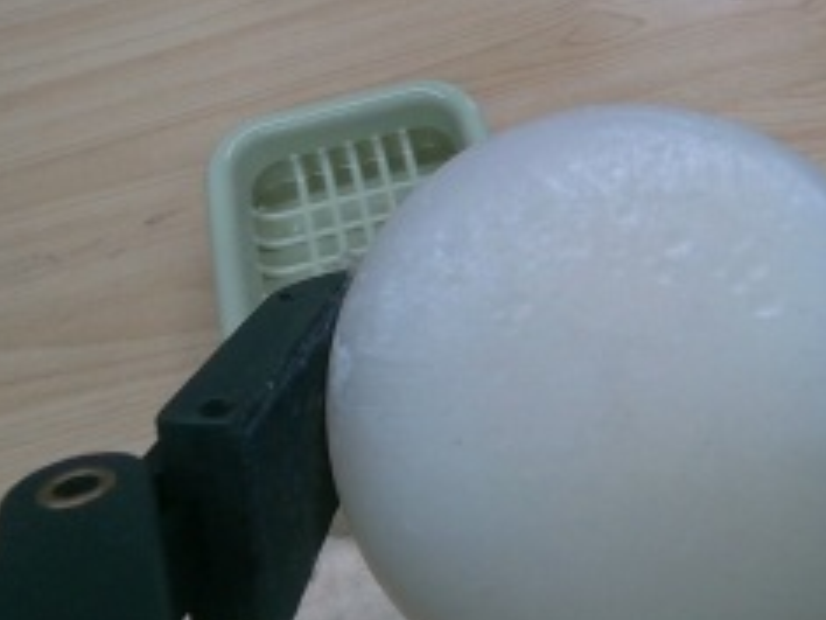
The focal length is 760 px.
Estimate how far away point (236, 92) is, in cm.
27.5
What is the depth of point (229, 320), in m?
0.20
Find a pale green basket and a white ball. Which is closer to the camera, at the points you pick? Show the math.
Pale green basket: at (323, 187), depth ≈ 23.6 cm
White ball: at (631, 397), depth ≈ 7.0 cm
Compare the depths: 7.0 < 23.6
Closer to the camera: white ball
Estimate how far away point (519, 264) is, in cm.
7.3
